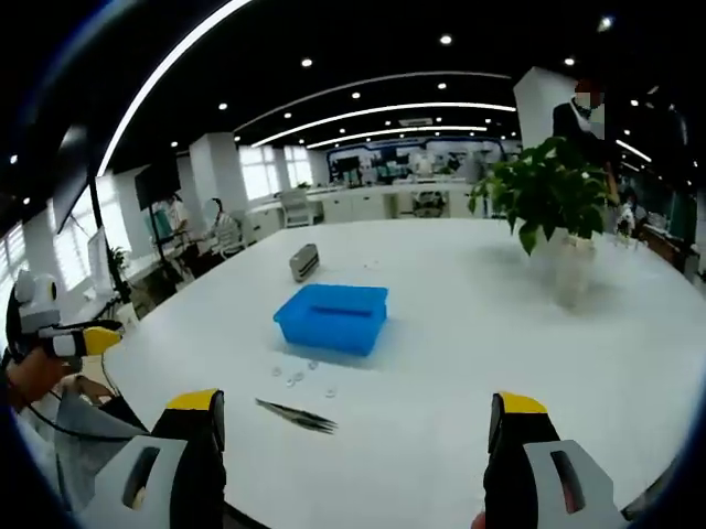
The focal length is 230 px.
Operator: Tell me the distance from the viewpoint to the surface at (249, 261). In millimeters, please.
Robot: ~844 mm.
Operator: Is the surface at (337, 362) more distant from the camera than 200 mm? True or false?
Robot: True.
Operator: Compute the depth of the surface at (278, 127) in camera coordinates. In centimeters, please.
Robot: ~431.7 cm.
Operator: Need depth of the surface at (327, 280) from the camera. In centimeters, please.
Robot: ~58.1 cm.
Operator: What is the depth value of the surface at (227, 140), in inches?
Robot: ~131.4 in.
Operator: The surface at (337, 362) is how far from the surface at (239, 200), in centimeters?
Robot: ~468.4 cm.
